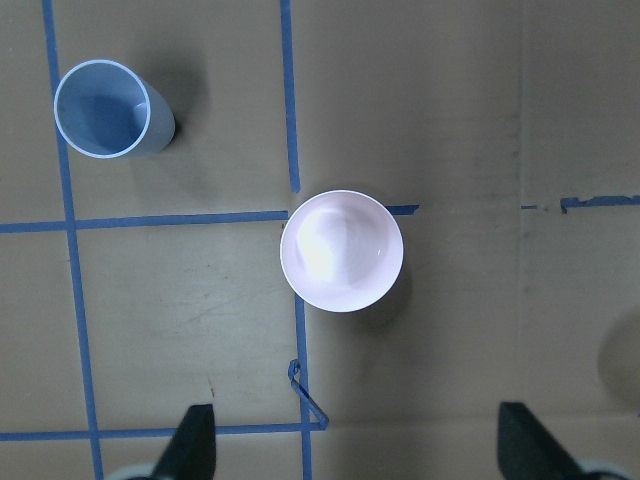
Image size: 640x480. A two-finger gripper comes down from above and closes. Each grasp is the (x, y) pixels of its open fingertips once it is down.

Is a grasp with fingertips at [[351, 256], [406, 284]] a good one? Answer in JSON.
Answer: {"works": true}

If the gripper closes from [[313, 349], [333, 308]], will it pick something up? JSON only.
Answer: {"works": false, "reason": "finger_hits_object"}

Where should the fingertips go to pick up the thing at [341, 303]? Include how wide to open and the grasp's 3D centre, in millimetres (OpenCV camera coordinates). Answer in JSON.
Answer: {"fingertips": [[358, 244], [408, 236]], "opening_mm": 50, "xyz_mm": [60, 1, 471]}

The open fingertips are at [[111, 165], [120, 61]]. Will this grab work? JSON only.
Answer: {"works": true}

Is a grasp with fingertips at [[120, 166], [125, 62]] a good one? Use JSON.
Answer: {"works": true}

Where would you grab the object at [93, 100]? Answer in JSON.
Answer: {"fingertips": [[105, 163], [129, 63]]}

